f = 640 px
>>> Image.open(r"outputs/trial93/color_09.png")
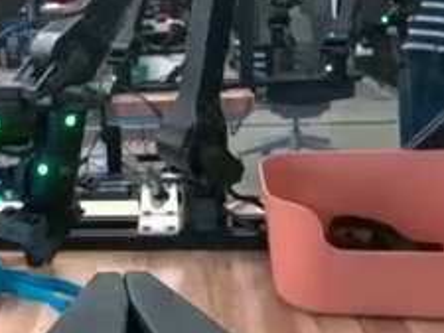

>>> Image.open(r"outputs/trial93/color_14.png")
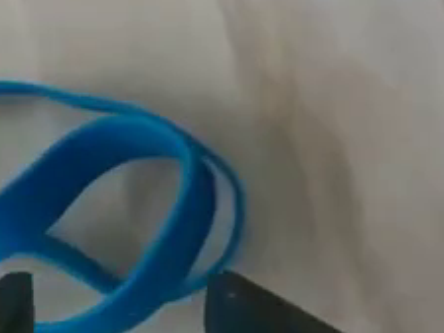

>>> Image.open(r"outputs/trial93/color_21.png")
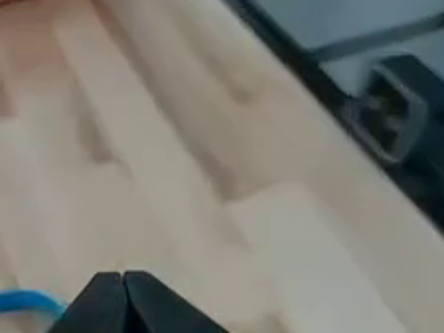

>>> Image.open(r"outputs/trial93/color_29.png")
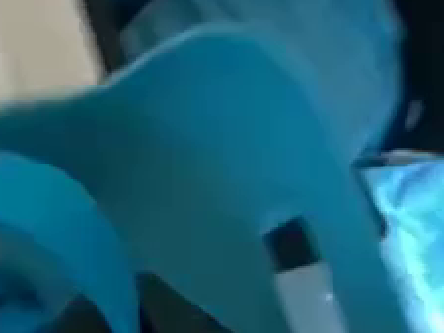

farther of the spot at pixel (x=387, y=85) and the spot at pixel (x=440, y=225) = The spot at pixel (x=440, y=225).
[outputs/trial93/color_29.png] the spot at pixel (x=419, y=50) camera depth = 62.6 centimeters.
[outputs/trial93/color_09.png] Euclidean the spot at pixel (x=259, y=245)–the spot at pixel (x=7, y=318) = 32.1 centimeters.
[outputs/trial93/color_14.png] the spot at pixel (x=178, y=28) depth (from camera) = 15.1 centimeters.
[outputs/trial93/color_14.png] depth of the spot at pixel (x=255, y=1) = 14.9 centimeters.
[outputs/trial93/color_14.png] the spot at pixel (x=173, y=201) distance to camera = 15.1 centimeters.
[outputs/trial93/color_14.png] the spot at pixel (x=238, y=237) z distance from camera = 15.0 centimeters.
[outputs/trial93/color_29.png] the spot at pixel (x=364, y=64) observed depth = 59.7 centimeters.
